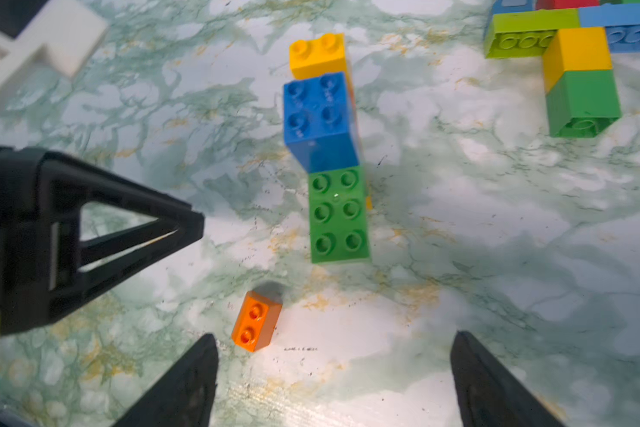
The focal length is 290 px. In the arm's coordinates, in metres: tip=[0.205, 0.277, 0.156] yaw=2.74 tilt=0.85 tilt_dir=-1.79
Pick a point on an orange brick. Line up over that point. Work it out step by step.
Orange brick: pixel (252, 333)
Going straight down, the gripper lands at: (364, 325)
Error right in the image: about -0.080 m
Error up in the image: about -0.006 m
Image right, in the arm's axes = (cos(yaw), sin(yaw)) = (cos(2.74), sin(2.74)) = (-0.920, 0.391)
Image up, in the arm's axes = (-sin(yaw), cos(yaw)) = (-0.391, -0.920)
Move = error right * image right + error up * image up = -0.080 * (-0.920, 0.391) + (-0.006) * (-0.391, -0.920) = (0.076, -0.026) m
New position = tip + move = (0.205, 0.277) + (0.076, -0.026) = (0.281, 0.251) m
Distance to move = sqrt(0.076^2 + (-0.026)^2) = 0.080 m
Already lined up (within 0.02 m)? 0.080 >= 0.02, so no
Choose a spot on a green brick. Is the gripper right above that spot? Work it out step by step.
Green brick: pixel (338, 219)
Going straight down, the gripper lands at: (364, 325)
Error right in the image: about -0.004 m
Error up in the image: about 0.053 m
Image right, in the arm's axes = (cos(yaw), sin(yaw)) = (cos(2.74), sin(2.74)) = (-0.920, 0.391)
Image up, in the arm's axes = (-sin(yaw), cos(yaw)) = (-0.391, -0.920)
Move = error right * image right + error up * image up = -0.004 * (-0.920, 0.391) + 0.053 * (-0.391, -0.920) = (-0.017, -0.050) m
New position = tip + move = (0.205, 0.277) + (-0.017, -0.050) = (0.188, 0.227) m
Distance to move = sqrt((-0.017)^2 + (-0.050)^2) = 0.053 m
Lined up (within 0.02 m)? 0.053 >= 0.02, so no
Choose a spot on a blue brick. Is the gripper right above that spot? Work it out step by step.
Blue brick: pixel (318, 123)
Going straight down, the gripper lands at: (364, 325)
Error right in the image: about -0.007 m
Error up in the image: about 0.086 m
Image right, in the arm's axes = (cos(yaw), sin(yaw)) = (cos(2.74), sin(2.74)) = (-0.920, 0.391)
Image up, in the arm's axes = (-sin(yaw), cos(yaw)) = (-0.391, -0.920)
Move = error right * image right + error up * image up = -0.007 * (-0.920, 0.391) + 0.086 * (-0.391, -0.920) = (-0.027, -0.082) m
New position = tip + move = (0.205, 0.277) + (-0.027, -0.082) = (0.178, 0.195) m
Distance to move = sqrt((-0.027)^2 + (-0.082)^2) = 0.086 m
Lined up (within 0.02 m)? 0.086 >= 0.02, so no
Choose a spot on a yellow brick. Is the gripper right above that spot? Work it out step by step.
Yellow brick: pixel (579, 47)
Going straight down, the gripper lands at: (364, 325)
Error right in the image: about 0.177 m
Error up in the image: about 0.192 m
Image right, in the arm's axes = (cos(yaw), sin(yaw)) = (cos(2.74), sin(2.74)) = (-0.920, 0.391)
Image up, in the arm's axes = (-sin(yaw), cos(yaw)) = (-0.391, -0.920)
Move = error right * image right + error up * image up = 0.177 * (-0.920, 0.391) + 0.192 * (-0.391, -0.920) = (-0.238, -0.107) m
New position = tip + move = (0.205, 0.277) + (-0.238, -0.107) = (-0.033, 0.170) m
Distance to move = sqrt((-0.238)^2 + (-0.107)^2) = 0.261 m
Lined up (within 0.02 m)? 0.261 >= 0.02, so no
